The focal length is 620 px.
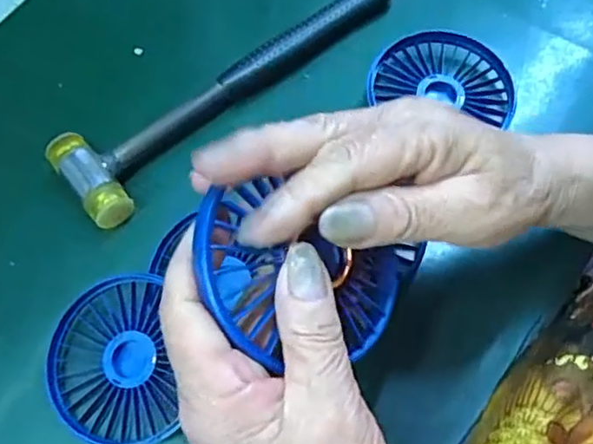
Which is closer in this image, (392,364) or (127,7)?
(392,364)

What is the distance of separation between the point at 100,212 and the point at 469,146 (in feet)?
0.703

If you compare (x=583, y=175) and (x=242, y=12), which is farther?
(x=242, y=12)

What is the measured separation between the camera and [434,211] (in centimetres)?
22.9

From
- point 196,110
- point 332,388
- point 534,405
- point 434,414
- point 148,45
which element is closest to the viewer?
point 332,388

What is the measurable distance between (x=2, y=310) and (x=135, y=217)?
89mm

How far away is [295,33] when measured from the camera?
39.8 cm

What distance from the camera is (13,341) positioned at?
0.343 meters

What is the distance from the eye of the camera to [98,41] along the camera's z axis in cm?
41.8

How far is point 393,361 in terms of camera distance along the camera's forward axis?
1.116 ft

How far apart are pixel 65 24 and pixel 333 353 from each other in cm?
32.1

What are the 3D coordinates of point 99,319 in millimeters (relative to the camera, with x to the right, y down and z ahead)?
(-107, 53, 338)

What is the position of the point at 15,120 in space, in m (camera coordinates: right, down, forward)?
(-0.179, -0.065, 0.400)

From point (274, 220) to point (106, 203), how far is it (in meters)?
0.173

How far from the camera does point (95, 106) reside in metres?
0.404

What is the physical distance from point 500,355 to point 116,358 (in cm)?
20.2

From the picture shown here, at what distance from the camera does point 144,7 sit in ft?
1.410

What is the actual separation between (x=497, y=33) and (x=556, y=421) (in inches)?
10.40

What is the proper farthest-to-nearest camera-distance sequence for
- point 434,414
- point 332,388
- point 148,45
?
1. point 148,45
2. point 434,414
3. point 332,388

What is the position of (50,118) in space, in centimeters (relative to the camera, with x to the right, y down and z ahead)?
(-15.6, -6.6, 39.9)

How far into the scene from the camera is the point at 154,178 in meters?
0.374

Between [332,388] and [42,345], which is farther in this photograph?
[42,345]

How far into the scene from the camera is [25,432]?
0.324 metres
